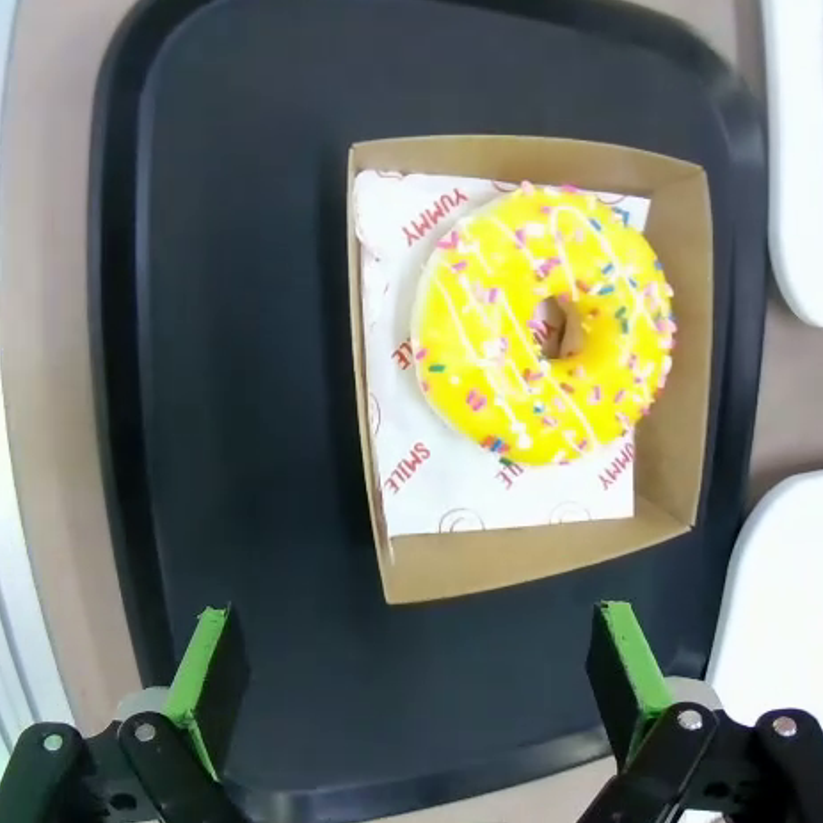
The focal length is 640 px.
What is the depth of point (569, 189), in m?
0.22
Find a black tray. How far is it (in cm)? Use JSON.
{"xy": [239, 86], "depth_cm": 19.1}
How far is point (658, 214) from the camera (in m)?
0.24
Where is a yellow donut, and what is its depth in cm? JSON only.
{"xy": [543, 244], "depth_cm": 20.8}
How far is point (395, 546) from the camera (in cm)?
23.6
